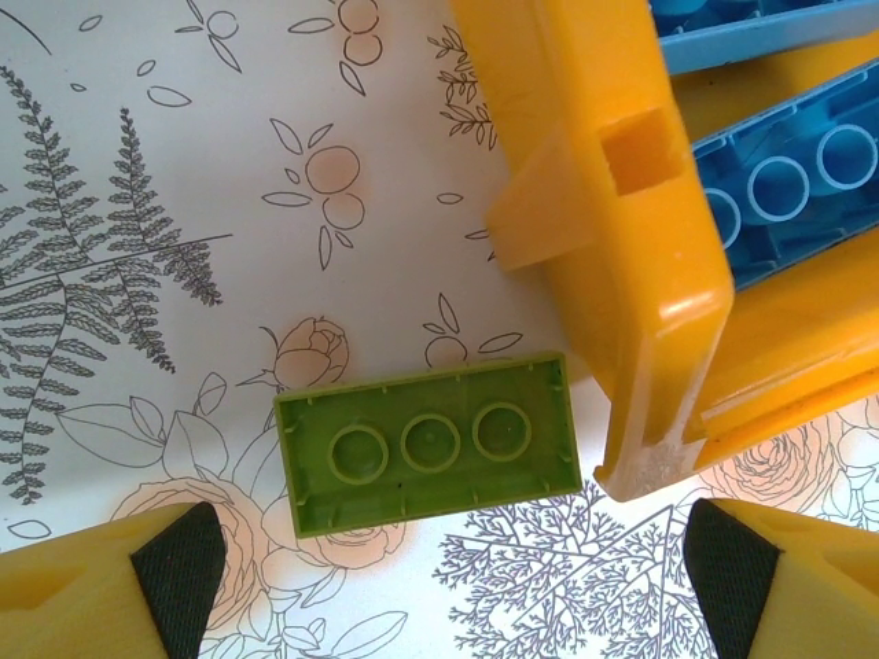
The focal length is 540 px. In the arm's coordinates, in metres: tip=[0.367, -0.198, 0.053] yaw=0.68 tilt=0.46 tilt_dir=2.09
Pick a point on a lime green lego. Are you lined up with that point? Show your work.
Lime green lego: at (471, 438)
Spot straight below the gripper: (445, 486)
Error right in the image ≈ 0.006 m
Error up in the image ≈ 0.011 m
Image right, in the arm's axes = (cos(yaw), sin(yaw)) = (cos(0.68), sin(0.68)) = (0.778, 0.629)
Image up, in the arm's axes = (-sin(yaw), cos(yaw)) = (-0.629, 0.778)
Move = error right · image right + error up · image up = 0.006 · (0.778, 0.629) + 0.011 · (-0.629, 0.778) = (-0.002, 0.012) m
New position = tip + move = (0.367, -0.198) + (-0.002, 0.012) = (0.365, -0.186) m
Length of the move = √((-0.002)² + 0.012²) = 0.012 m
Lined up (within 0.02 m)? 0.012 < 0.02, so yes
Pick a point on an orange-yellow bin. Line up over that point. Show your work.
Orange-yellow bin: at (581, 147)
Spot straight below the gripper: (445, 486)
Error right in the image ≈ 0.012 m
Error up in the image ≈ 0.055 m
Image right, in the arm's axes = (cos(yaw), sin(yaw)) = (cos(0.68), sin(0.68)) = (0.778, 0.629)
Image up, in the arm's axes = (-sin(yaw), cos(yaw)) = (-0.629, 0.778)
Move = error right · image right + error up · image up = 0.012 · (0.778, 0.629) + 0.055 · (-0.629, 0.778) = (-0.025, 0.050) m
New position = tip + move = (0.367, -0.198) + (-0.025, 0.050) = (0.342, -0.148) m
Length of the move = √((-0.025)² + 0.050²) = 0.056 m
Lined up before moving (within 0.02 m)? 0.056 ≥ 0.02, so no
